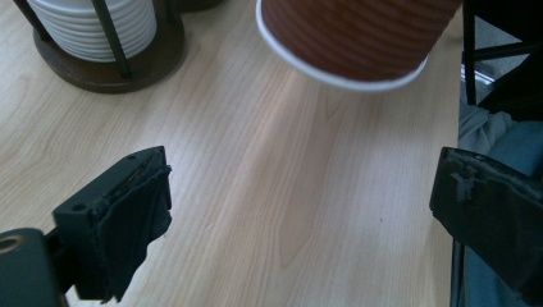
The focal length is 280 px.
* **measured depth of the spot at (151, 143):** 20 cm
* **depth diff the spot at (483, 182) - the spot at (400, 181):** -17 cm
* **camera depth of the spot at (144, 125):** 20 cm
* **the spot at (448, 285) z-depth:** 21 cm
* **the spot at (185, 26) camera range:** 25 cm
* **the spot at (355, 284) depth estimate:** 19 cm
